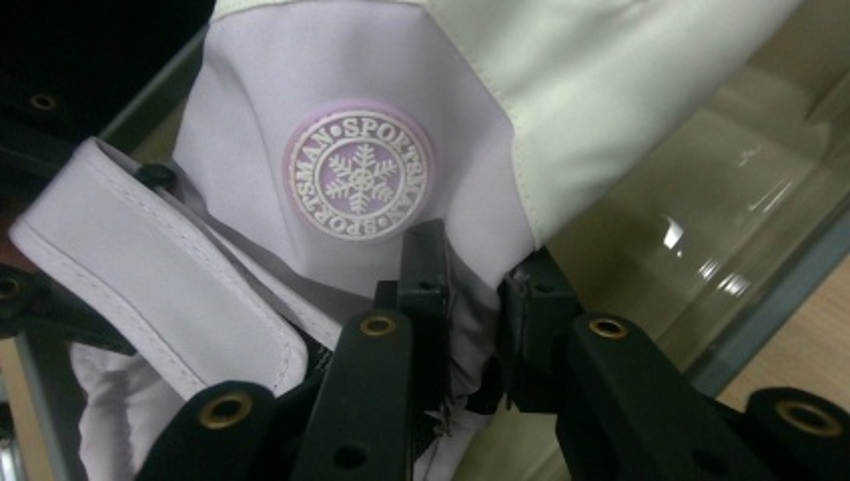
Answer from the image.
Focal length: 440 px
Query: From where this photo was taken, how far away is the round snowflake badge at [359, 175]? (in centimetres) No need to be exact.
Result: Estimated at 9 cm.
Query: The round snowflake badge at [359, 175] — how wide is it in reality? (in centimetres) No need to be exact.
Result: 3 cm or so.
